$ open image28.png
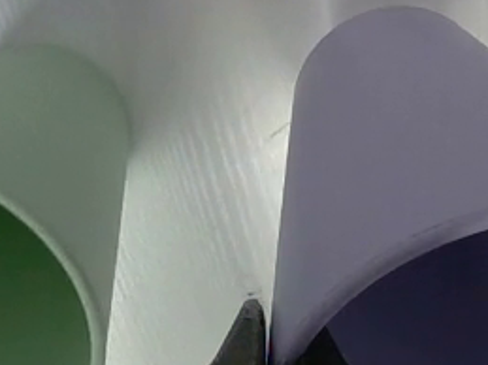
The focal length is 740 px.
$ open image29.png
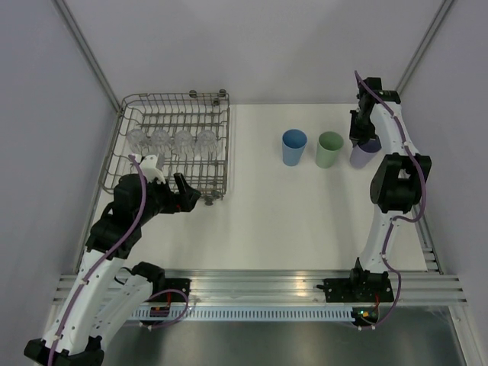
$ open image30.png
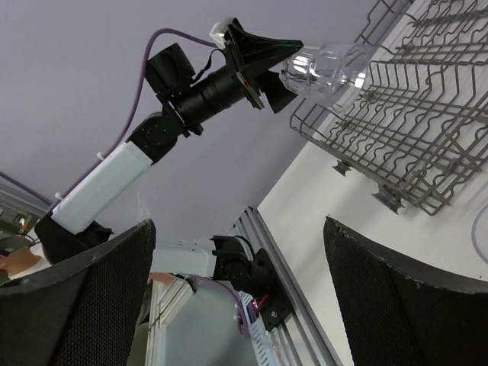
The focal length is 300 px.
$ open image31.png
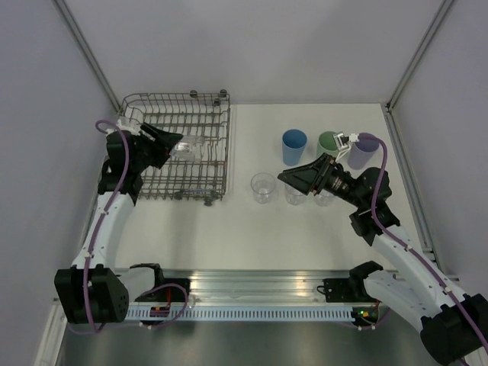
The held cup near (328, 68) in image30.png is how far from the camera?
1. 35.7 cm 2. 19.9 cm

1

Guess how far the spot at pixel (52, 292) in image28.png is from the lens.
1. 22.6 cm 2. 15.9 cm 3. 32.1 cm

1

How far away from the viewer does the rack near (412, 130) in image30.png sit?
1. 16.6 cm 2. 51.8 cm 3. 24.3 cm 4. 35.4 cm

2

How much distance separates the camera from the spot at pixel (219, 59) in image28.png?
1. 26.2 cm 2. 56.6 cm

1

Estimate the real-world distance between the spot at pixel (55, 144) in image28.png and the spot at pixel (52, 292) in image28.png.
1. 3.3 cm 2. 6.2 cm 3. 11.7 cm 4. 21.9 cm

2

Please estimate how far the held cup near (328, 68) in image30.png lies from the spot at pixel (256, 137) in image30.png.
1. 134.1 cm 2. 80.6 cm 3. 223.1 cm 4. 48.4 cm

4

